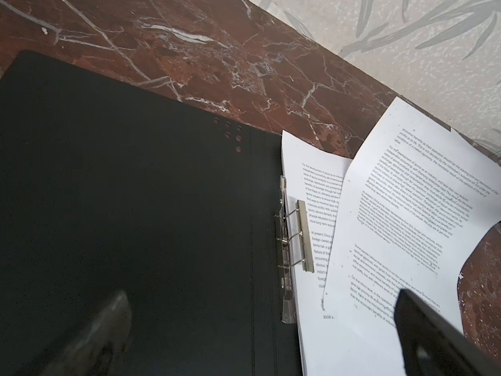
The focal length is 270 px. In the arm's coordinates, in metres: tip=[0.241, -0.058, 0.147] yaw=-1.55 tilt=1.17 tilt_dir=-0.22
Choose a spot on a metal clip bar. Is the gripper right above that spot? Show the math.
Metal clip bar: at (305, 237)
Where the gripper would land: (163, 341)
Offset right in the image ~ 0.116 m
Offset up in the image ~ 0.082 m
Image right, in the arm's axes = (cos(yaw), sin(yaw)) = (cos(-1.55), sin(-1.55)) = (0.021, -1.000)
Image up, in the arm's axes = (-sin(yaw), cos(yaw)) = (1.000, 0.021)
Move = offset right * image right + offset up * image up = 0.116 * (0.021, -1.000) + 0.082 * (1.000, 0.021) = (0.084, -0.114) m
New position = tip + move = (0.241, -0.058) + (0.084, -0.114) = (0.325, -0.172) m
Length of the move = sqrt(0.084**2 + (-0.114)**2) = 0.142 m
Lined up (within 0.02 m)? 0.142 >= 0.02, so no
